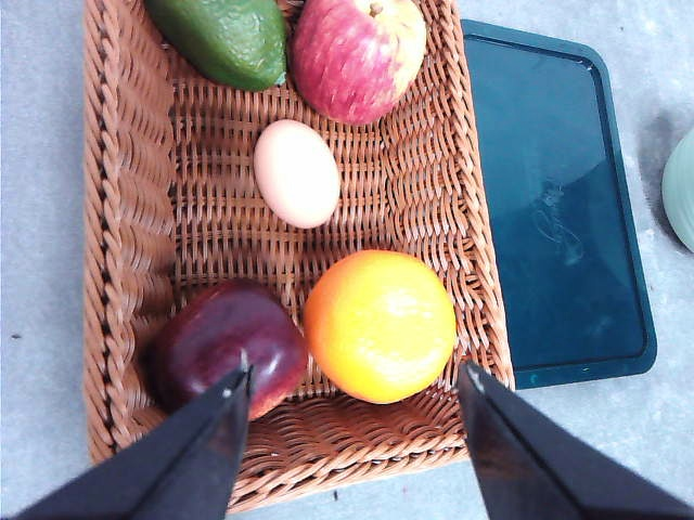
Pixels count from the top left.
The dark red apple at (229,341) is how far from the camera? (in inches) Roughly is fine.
8

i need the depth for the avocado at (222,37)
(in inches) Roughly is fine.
10

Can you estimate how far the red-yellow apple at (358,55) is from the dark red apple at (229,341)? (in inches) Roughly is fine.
6

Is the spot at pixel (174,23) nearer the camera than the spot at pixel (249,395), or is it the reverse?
spot at pixel (249,395)

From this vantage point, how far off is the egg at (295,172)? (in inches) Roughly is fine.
10

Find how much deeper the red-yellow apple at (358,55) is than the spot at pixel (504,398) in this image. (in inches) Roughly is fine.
6

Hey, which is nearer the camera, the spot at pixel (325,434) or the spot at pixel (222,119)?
spot at pixel (325,434)

